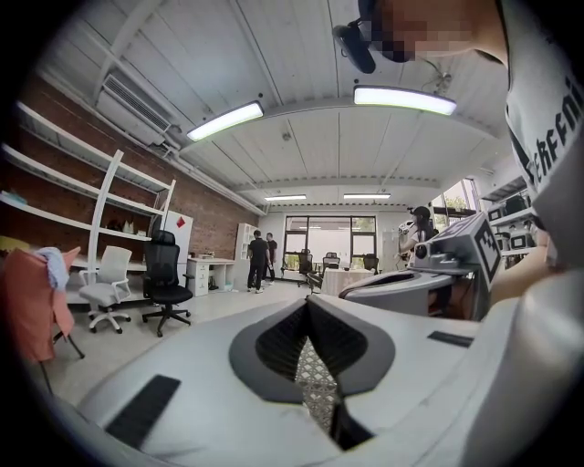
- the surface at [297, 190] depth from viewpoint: 3.66 meters.
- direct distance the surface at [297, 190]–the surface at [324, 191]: 0.72 meters.
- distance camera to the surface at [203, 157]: 2.22 meters.
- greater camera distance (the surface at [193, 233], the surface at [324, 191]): The surface at [324, 191].
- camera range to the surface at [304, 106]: 1.19 meters.
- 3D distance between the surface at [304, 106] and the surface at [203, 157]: 2.24 meters.
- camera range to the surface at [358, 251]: 4.27 meters.
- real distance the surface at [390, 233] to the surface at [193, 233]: 5.07 meters.
